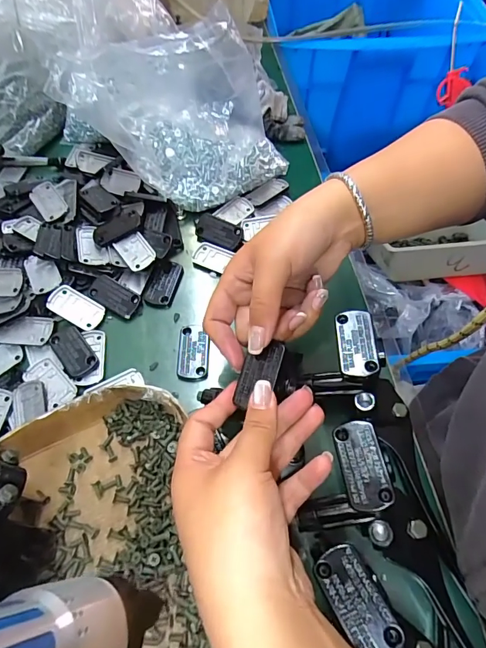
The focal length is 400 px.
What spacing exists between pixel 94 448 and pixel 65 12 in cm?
49.7

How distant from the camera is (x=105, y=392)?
1.047 ft

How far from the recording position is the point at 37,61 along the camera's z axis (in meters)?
0.507

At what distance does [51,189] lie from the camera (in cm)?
42.8

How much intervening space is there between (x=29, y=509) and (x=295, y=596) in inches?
8.67

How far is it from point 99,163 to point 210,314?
26.9 cm

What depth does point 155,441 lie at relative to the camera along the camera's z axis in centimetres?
32.2

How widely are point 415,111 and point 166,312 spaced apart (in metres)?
0.657

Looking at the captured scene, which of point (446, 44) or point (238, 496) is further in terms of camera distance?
point (446, 44)

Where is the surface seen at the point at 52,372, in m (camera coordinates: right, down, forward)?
(-0.166, 0.041, 0.355)

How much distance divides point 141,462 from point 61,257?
209 mm

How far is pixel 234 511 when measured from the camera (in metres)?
0.201

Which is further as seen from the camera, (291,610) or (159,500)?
(159,500)

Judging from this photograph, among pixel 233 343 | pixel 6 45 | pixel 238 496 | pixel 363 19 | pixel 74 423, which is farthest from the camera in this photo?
pixel 363 19

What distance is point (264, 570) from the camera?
0.187 meters

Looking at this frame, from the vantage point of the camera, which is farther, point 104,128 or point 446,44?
point 446,44

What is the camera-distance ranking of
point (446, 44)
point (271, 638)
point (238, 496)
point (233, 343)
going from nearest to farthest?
point (271, 638) < point (238, 496) < point (233, 343) < point (446, 44)

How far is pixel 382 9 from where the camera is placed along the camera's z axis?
3.180ft

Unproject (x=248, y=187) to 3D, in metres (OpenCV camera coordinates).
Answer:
(0.006, -0.153, 0.442)

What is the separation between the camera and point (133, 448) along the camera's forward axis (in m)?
0.326

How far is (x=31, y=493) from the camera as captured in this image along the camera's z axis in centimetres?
31.5

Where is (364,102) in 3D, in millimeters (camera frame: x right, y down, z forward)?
(219, -397, 704)

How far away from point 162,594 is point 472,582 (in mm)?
192
